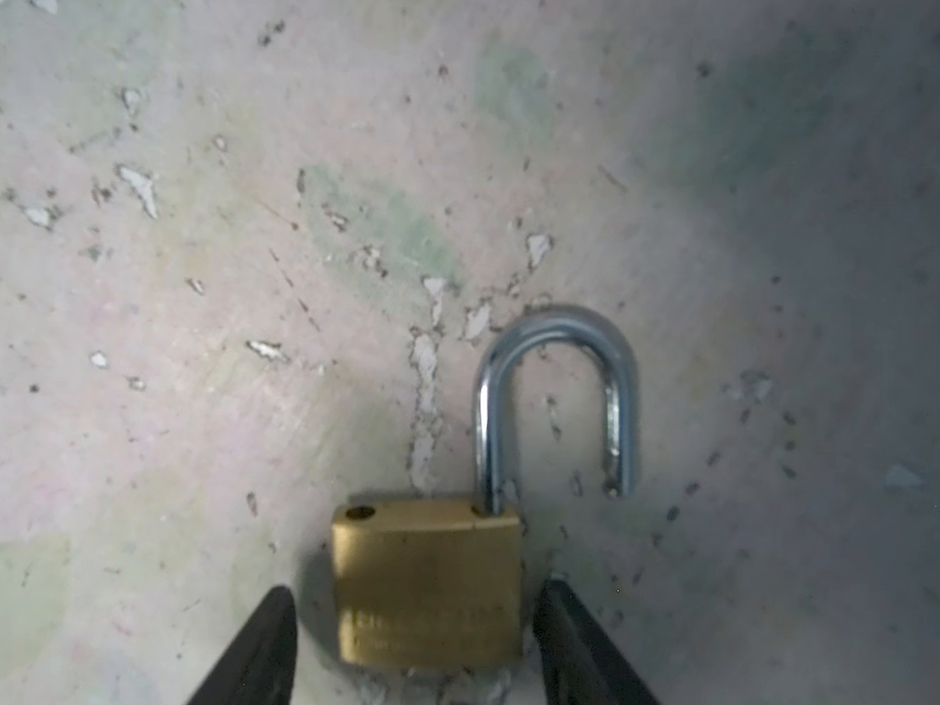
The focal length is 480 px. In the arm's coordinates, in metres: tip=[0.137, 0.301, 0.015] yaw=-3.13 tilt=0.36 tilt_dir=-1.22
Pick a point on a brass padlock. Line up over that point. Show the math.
Brass padlock: pixel (428, 591)
Going straight down, the gripper lands at: (404, 610)
Offset right in the image ≈ 0.005 m
Offset up in the image ≈ 0.008 m
Image right, in the arm's axes = (cos(yaw), sin(yaw)) = (cos(-3.13), sin(-3.13)) = (-1.000, -0.012)
Image up, in the arm's axes = (-sin(yaw), cos(yaw)) = (0.012, -1.000)
Move = offset right * image right + offset up * image up = 0.005 * (-1.000, -0.012) + 0.008 * (0.012, -1.000) = (-0.005, -0.008) m
Target = tip + move = (0.137, 0.301) + (-0.005, -0.008) = (0.132, 0.293) m
Length of the move = sqrt((-0.005)^2 + (-0.008)^2) = 0.009 m
Lined up to begin with (within 0.02 m)? 0.009 < 0.02, so yes
